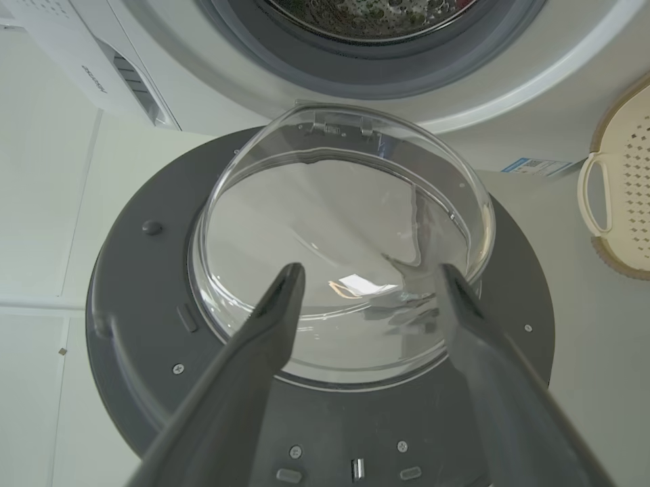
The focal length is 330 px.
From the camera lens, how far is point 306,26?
1.314ft

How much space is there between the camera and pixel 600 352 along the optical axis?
49.4 centimetres

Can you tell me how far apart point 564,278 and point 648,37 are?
45.0 cm

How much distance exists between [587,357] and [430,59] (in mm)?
549

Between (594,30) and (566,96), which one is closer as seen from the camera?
(594,30)

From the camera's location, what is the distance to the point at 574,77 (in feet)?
1.107

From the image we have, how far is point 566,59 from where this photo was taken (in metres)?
0.331

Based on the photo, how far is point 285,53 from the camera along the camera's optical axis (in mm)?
391

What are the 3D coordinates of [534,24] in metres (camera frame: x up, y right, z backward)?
(0.212, 0.200, -0.309)

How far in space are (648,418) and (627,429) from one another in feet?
0.132

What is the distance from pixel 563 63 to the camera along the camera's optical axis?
1.098 feet

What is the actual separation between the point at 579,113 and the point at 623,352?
370mm

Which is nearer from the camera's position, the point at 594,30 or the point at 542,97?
the point at 594,30

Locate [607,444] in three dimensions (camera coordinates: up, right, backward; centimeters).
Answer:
(-31.7, 44.7, -44.8)

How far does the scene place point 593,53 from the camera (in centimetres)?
30.9

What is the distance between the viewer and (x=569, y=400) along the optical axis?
0.540m

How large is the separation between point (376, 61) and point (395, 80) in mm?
33

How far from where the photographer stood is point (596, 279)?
1.731ft

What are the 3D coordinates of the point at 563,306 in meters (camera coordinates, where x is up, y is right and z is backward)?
(-0.122, 0.464, -0.592)

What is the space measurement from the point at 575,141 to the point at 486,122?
0.137 meters
